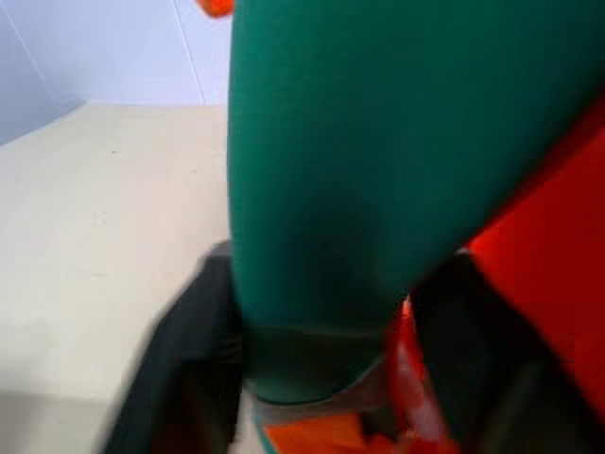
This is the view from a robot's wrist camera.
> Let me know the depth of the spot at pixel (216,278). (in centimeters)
Approx. 6.8 centimeters
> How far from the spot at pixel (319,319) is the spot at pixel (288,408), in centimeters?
Approx. 3.3 centimeters
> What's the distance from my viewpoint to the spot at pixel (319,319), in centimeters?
Approx. 6.6 centimeters
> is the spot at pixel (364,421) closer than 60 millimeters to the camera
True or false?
False
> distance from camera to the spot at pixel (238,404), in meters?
Approx. 0.069 meters
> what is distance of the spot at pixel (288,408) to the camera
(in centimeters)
Approx. 8.6 centimeters
